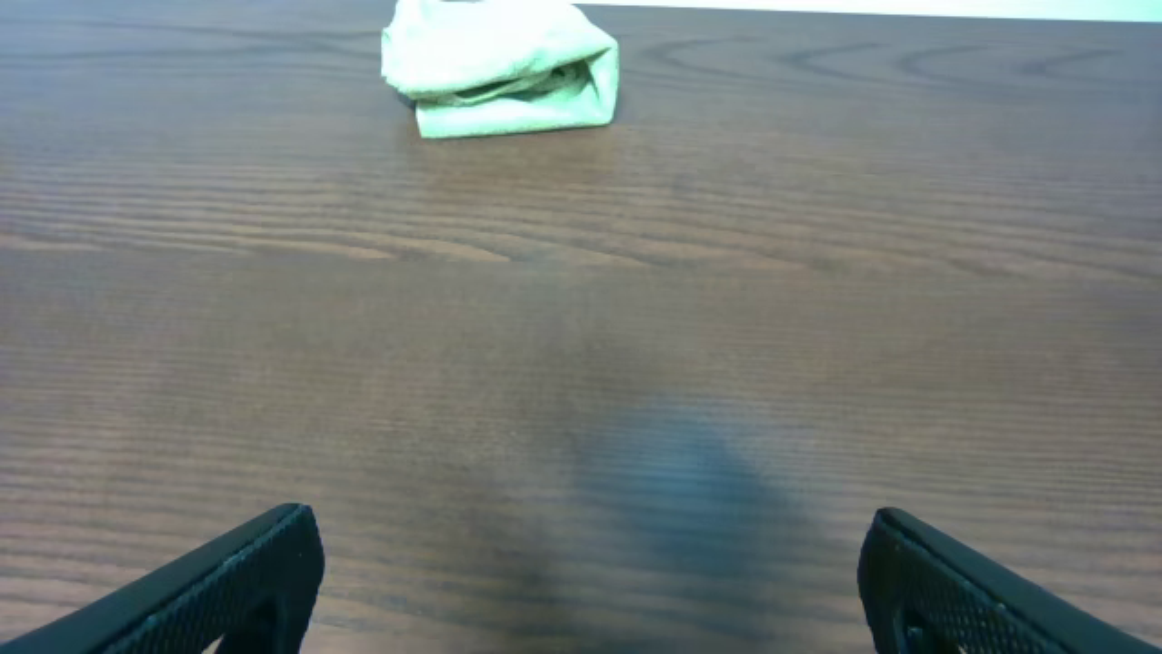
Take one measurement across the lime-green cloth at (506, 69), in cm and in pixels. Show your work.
True size ≈ 14.5 cm
Endpoints: (382, 69), (618, 69)
Apparent size = 618 - 382 = 236 px
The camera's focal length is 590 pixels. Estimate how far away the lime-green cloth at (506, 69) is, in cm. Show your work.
Depth = focal length × true size / apparent size = 590 × 14.5 / 236 = 36.2 cm
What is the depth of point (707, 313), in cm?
29.1
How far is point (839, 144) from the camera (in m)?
0.395
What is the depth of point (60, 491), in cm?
22.4
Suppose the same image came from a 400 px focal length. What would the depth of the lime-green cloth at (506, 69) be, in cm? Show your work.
Depth = focal length × true size / apparent size = 400 × 14.5 / 236 = 24.6 cm
